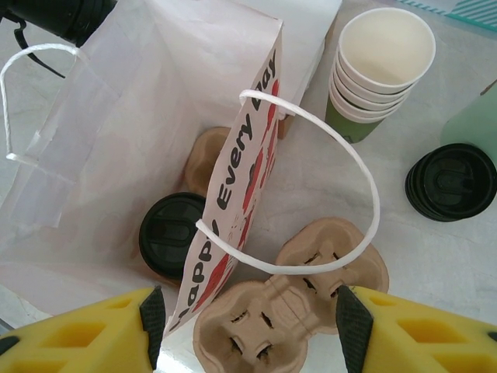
If a waterline drawn on the image rose steadily from its bottom edge, which of the pulp carrier or the takeout coffee would it reach last?
Answer:
The pulp carrier.
Cropping away the lower part of the picture bit by bit, which of the takeout coffee or the pulp carrier is the last to remain?
Answer:
The pulp carrier.
After spinning the image a full circle, would the takeout coffee lie left or right of centre?
Answer:
Left.
